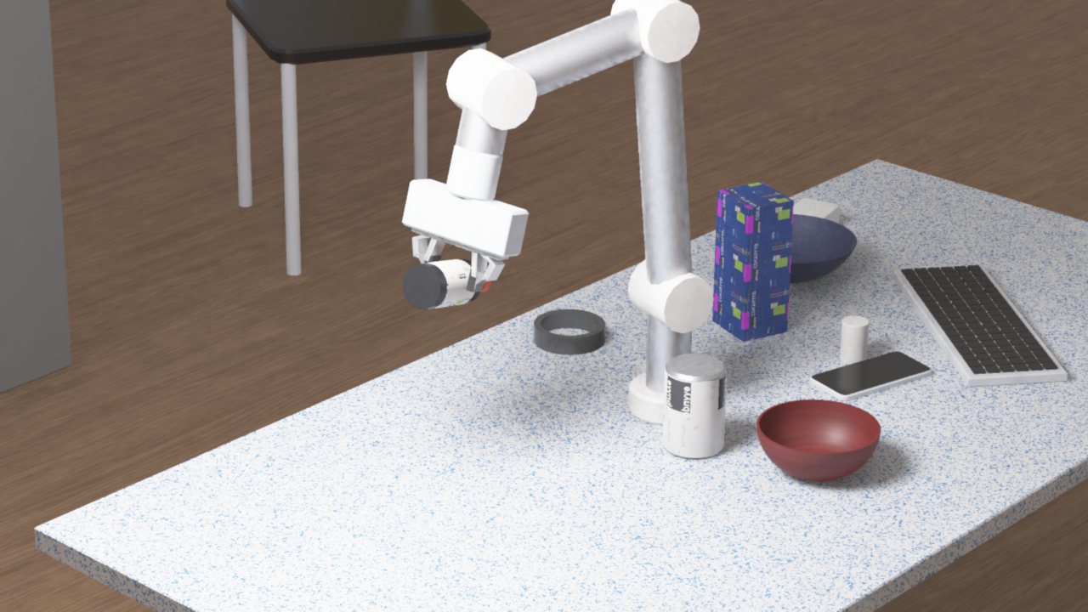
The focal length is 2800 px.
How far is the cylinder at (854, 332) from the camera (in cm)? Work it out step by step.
Real span ≈ 6.0 cm
Opposite edges: (853, 362), (855, 316)
Span in the image = √((855 − 853)² + (362 − 316)²) = 46 px
Depth = focal length × real span / span in the image = 2800 × 6.0 / 46 = 365.2 cm
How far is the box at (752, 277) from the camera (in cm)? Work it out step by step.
Real span ≈ 20.6 cm
Opposite edges: (750, 340), (756, 183)
Span in the image = √((756 − 750)² + (340 − 183)²) = 157 px
Depth = focal length × real span / span in the image = 2800 × 20.6 / 157 = 367.4 cm
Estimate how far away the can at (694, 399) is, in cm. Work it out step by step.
Real span ≈ 12.6 cm
Opposite edges: (693, 459), (696, 354)
Span in the image = √((696 − 693)² + (459 − 354)²) = 105 px
Depth = focal length × real span / span in the image = 2800 × 12.6 / 105 = 336.0 cm
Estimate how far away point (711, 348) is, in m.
3.648
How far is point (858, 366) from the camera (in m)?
3.583
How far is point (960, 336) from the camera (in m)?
3.652
